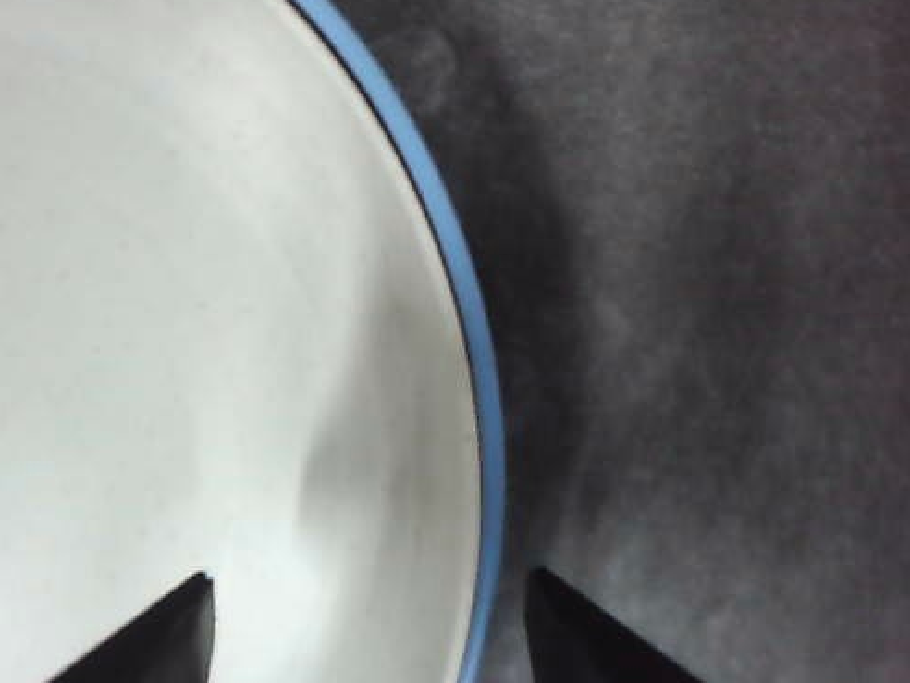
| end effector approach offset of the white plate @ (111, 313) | 50 millimeters |
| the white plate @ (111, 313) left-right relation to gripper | Left |
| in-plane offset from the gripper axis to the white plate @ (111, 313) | Left by 49 millimeters / up by 30 millimeters |
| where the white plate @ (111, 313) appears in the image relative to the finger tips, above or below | Above |
